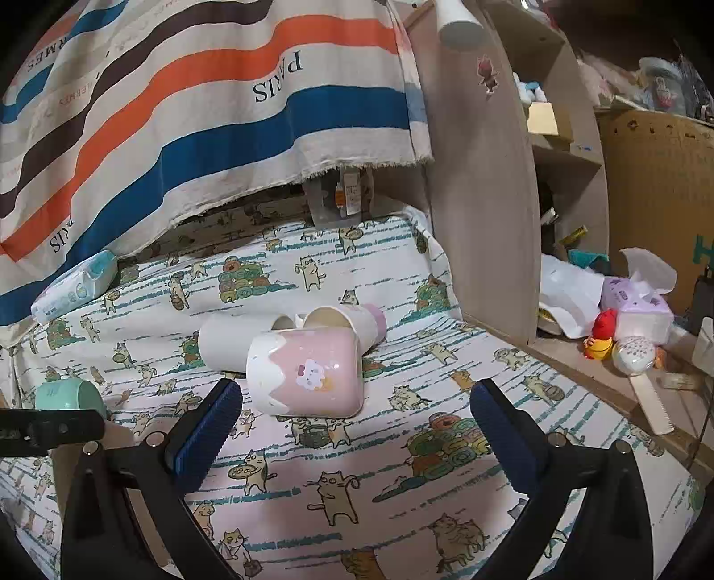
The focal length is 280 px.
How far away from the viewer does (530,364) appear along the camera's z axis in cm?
25.5

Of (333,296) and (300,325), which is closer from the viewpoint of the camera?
(300,325)

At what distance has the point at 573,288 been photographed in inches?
10.93

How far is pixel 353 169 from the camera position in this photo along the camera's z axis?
1.186ft

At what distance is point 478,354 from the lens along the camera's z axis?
0.301 m

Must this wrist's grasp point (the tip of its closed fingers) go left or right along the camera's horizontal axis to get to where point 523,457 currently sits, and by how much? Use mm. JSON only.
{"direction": "right", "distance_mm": 50}

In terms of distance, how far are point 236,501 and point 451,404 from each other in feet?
0.678

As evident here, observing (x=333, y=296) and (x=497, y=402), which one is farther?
(x=333, y=296)

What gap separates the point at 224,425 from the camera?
0.089m

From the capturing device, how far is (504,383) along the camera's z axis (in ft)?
0.796

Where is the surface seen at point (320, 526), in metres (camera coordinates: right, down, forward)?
(-0.024, 0.149, 0.135)

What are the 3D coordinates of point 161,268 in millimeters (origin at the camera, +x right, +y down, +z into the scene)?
(-337, -56, 383)

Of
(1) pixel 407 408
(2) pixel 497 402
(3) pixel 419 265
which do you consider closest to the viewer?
(2) pixel 497 402

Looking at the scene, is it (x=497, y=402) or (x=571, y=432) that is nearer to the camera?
(x=497, y=402)

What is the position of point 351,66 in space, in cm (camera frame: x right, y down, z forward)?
(-0.8, -31.2, 26.5)

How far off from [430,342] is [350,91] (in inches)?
13.69

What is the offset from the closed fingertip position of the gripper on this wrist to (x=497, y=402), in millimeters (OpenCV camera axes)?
(50, 1, -43)

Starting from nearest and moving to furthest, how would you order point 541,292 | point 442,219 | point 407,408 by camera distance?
point 407,408
point 541,292
point 442,219

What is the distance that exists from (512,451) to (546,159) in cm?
41.4

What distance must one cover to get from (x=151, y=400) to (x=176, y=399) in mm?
49

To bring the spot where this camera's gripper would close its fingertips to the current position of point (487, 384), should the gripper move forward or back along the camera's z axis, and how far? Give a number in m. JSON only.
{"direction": "back", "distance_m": 0.030}

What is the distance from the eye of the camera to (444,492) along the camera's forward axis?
150 mm

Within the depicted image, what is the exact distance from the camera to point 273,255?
0.370 metres

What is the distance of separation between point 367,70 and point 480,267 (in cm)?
31.7

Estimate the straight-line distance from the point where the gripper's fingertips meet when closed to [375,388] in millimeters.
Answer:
163

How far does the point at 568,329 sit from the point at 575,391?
0.097 meters

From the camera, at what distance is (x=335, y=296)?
0.414m
